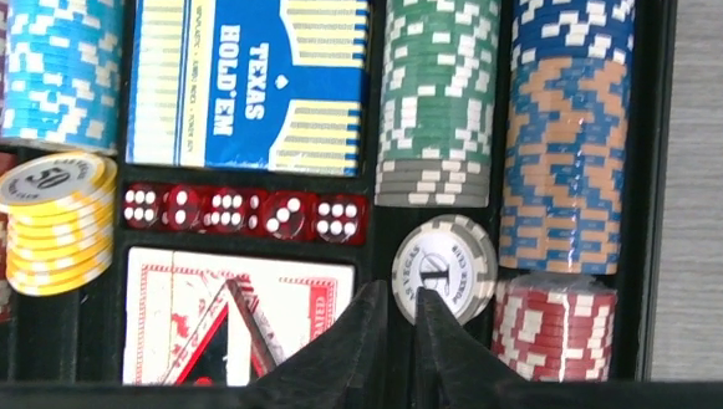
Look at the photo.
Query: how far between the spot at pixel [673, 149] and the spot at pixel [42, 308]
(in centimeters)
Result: Around 26.7 cm.
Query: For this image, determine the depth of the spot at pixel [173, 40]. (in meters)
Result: Around 0.213 m.
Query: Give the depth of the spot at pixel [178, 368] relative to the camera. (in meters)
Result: Around 0.204 m.
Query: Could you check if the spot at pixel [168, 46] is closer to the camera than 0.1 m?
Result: No.
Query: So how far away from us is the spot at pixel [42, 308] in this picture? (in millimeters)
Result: Around 238 mm.
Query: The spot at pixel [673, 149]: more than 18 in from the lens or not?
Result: No.
